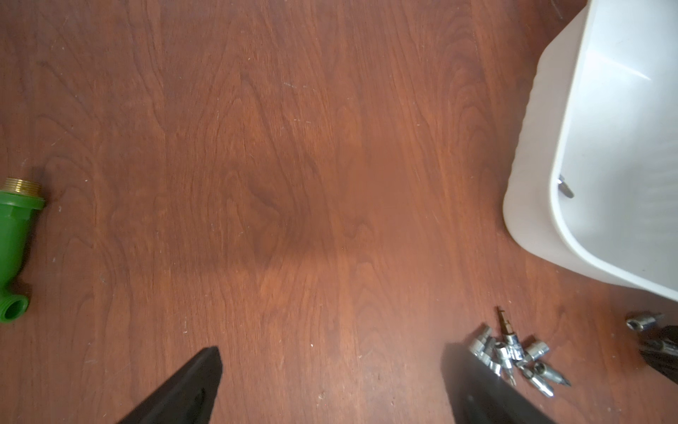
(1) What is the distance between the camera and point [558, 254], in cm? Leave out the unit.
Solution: 19.1
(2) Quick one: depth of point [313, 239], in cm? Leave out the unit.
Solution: 22.2
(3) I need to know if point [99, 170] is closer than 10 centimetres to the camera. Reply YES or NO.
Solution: NO
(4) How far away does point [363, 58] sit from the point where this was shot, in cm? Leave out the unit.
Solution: 24.9
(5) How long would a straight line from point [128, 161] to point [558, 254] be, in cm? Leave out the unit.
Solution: 38.1
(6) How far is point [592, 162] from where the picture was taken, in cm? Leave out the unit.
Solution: 24.8
